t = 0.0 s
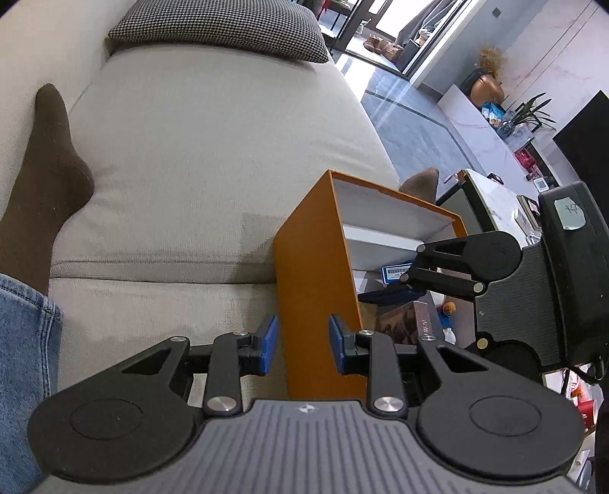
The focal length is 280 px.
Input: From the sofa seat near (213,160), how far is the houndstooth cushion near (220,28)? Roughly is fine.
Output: 0.37 m
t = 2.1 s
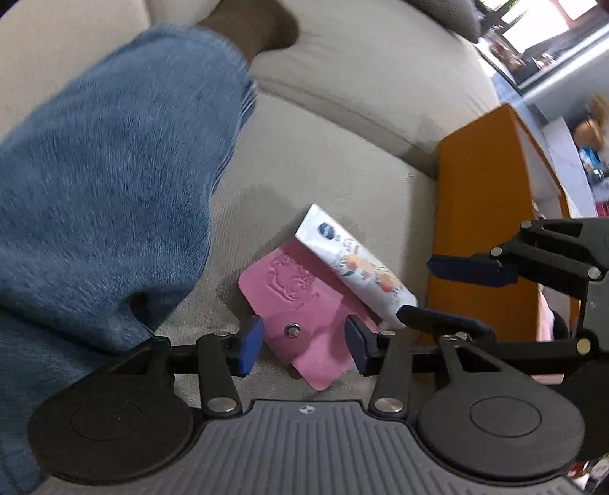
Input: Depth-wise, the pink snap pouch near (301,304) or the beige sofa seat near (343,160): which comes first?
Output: the pink snap pouch
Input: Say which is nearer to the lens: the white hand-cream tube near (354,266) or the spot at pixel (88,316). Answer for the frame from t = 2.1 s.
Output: the spot at pixel (88,316)
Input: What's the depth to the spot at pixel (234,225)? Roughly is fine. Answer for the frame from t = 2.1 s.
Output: 0.20 m
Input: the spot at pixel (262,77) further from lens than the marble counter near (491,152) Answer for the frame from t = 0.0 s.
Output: no
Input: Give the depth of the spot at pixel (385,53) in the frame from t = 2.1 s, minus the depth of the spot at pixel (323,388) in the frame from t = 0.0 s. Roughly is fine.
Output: 0.15 m
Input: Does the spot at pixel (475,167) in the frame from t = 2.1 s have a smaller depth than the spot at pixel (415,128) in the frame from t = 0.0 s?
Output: yes
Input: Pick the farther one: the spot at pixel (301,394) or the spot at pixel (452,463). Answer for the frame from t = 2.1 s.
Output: the spot at pixel (301,394)
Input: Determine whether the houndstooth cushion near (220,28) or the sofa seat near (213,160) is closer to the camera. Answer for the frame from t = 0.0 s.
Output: the sofa seat
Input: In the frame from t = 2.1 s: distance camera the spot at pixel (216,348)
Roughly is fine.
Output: 0.09 m
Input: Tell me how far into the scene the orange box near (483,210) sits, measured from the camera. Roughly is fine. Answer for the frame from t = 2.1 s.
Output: 0.21 m
